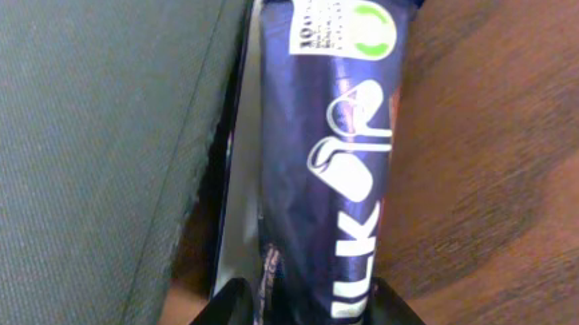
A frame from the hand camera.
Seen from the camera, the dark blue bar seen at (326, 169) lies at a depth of 0.074 m.
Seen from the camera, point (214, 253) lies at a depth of 0.113 m.
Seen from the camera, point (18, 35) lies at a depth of 0.132 m.
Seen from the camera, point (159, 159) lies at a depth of 0.115 m.
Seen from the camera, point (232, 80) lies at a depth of 0.108 m.
